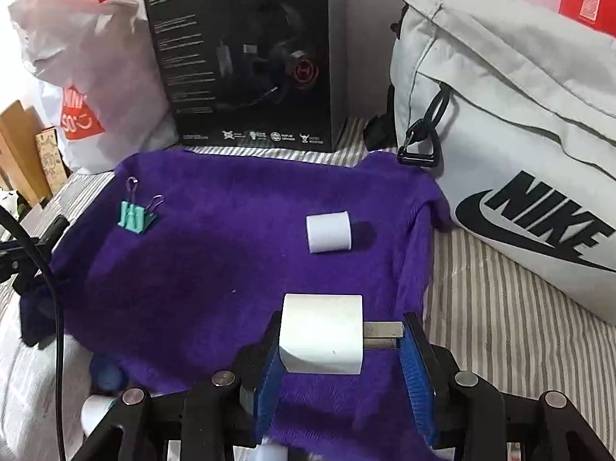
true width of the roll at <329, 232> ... 3.3 cm.
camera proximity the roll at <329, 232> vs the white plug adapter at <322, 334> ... The white plug adapter.
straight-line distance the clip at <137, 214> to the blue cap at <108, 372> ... 16.5 cm.
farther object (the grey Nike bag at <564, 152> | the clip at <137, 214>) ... The clip.
